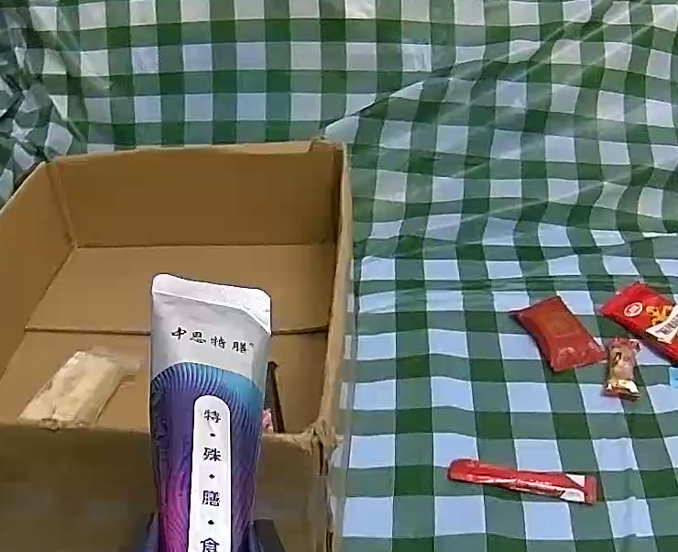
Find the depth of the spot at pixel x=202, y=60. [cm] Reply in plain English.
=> Depth: 72.7 centimetres.
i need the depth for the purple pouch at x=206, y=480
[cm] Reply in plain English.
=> Roughly 12.4 centimetres from the viewpoint.
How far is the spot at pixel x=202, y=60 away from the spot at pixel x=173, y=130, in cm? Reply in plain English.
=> Close to 8.8 centimetres.
